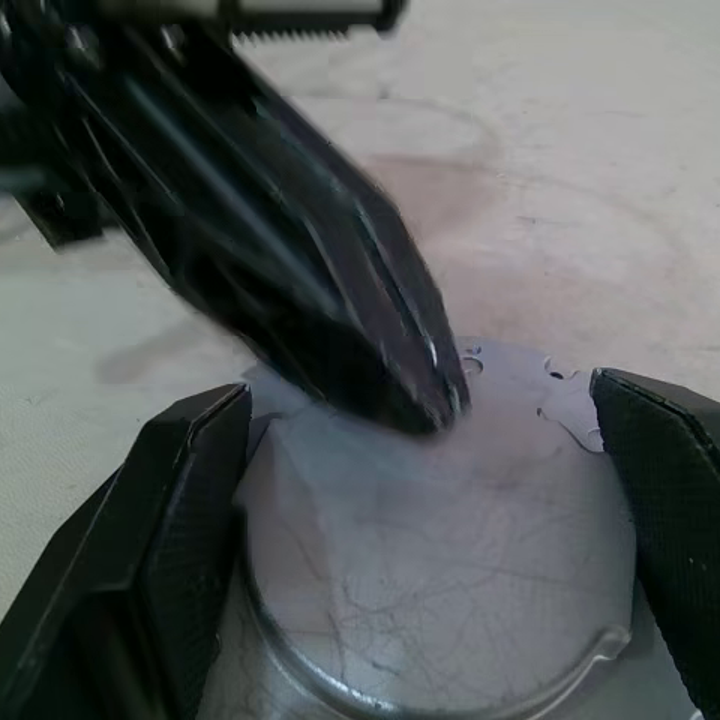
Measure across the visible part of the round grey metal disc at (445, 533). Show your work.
Real size ≈ 5.5 cm
Edge pixels: (250, 552), (628, 516)
Apparent size = √((628 - 250)² + (552 - 516)²) = 380 px
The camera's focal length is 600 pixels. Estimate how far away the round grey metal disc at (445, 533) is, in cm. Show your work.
Distance from the camera = focal length · real size / apparent size = 600 · 5.5 / 380 = 8.7 cm
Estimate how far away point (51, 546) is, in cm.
6.3
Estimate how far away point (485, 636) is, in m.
0.074
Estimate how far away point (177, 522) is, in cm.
6.6
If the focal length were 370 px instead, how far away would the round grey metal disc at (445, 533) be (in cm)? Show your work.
Distance from the camera = focal length · real size / apparent size = 370 · 5.5 / 380 = 5.4 cm
